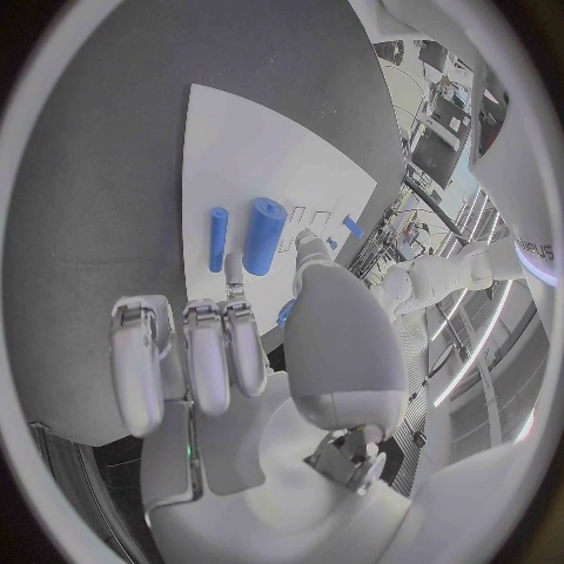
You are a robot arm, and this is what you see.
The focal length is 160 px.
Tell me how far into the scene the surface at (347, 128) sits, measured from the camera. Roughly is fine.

15 cm, roughly.

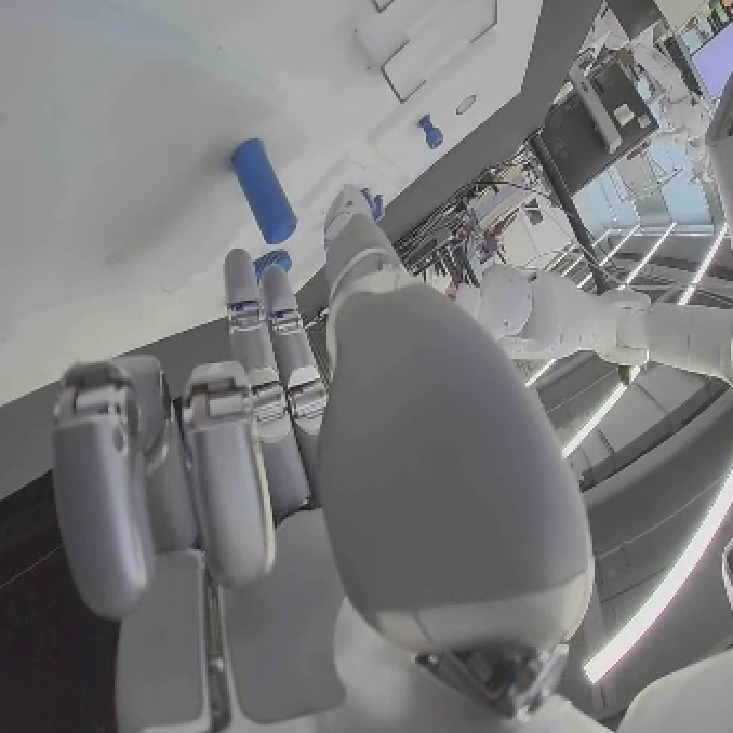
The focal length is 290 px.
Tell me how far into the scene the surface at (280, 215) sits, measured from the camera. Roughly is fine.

11 cm, roughly.

